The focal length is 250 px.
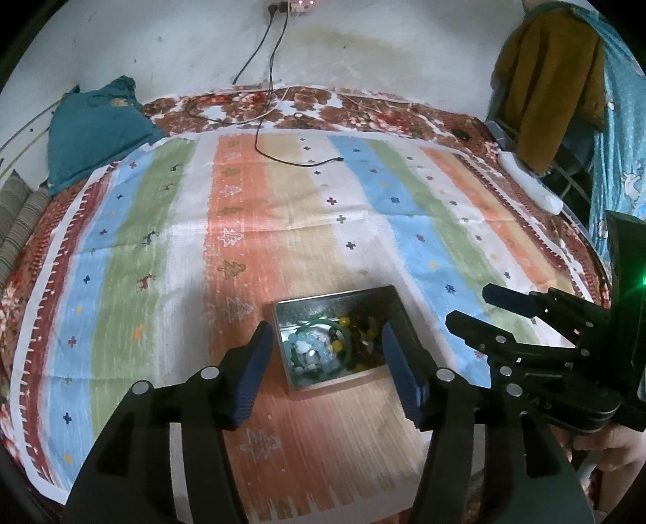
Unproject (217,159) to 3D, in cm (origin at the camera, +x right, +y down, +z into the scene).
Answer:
(-25.9, -25.1, 50.3)

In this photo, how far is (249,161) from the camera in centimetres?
51.5

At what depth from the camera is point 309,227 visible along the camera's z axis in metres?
0.412

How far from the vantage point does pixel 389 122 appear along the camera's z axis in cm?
83.2

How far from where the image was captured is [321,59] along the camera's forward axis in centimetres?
74.7

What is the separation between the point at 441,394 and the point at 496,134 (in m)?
1.447

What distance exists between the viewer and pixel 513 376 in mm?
89

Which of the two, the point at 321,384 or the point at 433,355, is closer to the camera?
the point at 321,384

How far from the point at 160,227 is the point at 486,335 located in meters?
0.451

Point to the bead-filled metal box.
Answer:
(282, 318)

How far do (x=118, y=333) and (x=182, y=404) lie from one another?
287 mm

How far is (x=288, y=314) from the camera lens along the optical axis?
263 millimetres

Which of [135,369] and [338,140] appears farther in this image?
[338,140]

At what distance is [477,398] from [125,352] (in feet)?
1.133

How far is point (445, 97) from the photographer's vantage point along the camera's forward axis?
0.944 meters

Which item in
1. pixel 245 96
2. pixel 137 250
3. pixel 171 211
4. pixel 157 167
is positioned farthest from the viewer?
pixel 245 96

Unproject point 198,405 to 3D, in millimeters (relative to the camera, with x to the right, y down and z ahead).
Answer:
(-40, 44, 61)

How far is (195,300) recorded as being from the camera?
28.6cm
